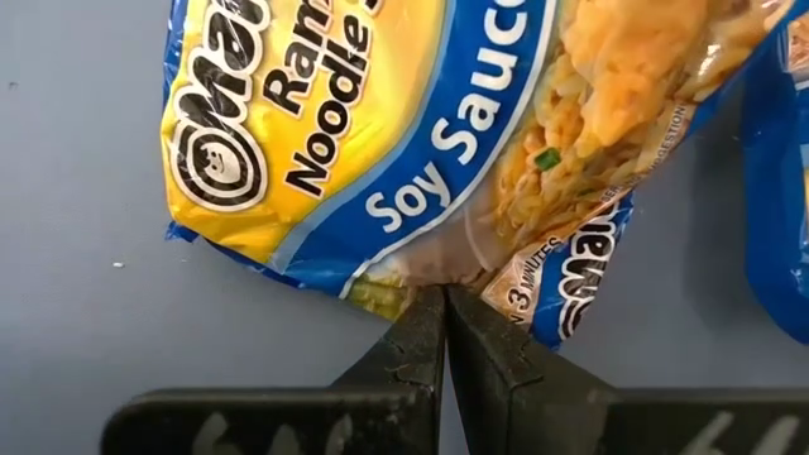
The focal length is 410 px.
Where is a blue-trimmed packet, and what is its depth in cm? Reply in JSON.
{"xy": [776, 95], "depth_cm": 9.1}
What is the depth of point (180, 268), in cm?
10.7
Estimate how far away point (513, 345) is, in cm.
7.1
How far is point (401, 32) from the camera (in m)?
0.08
